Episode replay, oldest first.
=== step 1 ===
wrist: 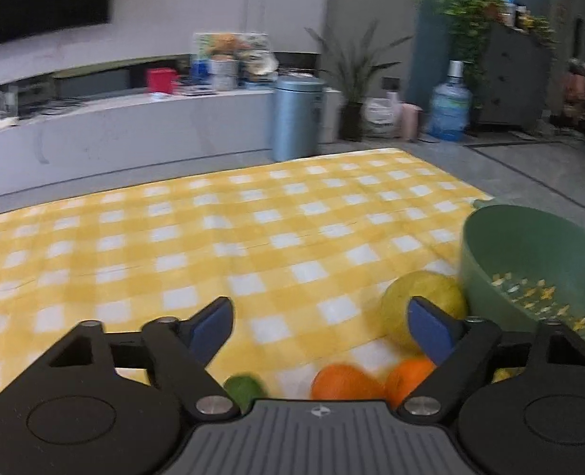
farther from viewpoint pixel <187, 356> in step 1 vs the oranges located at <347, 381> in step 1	The oranges located at <347, 381> in step 1.
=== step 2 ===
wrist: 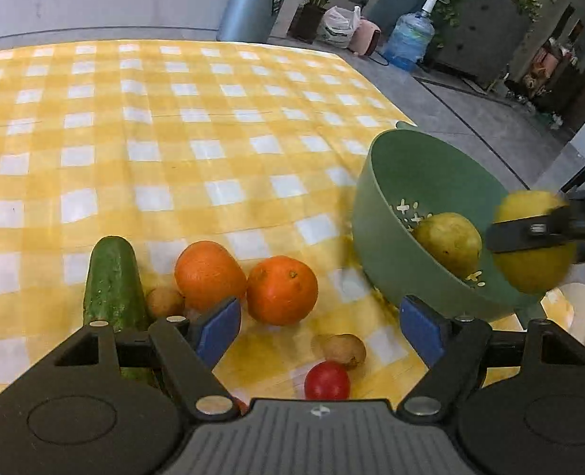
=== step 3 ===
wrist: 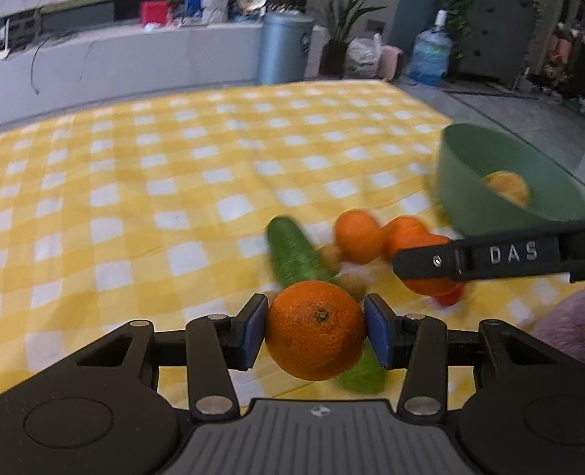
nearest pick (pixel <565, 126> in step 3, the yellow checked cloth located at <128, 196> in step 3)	The yellow checked cloth located at <128, 196> in step 3.
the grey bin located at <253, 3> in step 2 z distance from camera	1283 mm.
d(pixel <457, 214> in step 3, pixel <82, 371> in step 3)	345 mm.
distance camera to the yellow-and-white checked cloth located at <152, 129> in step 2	305 mm.
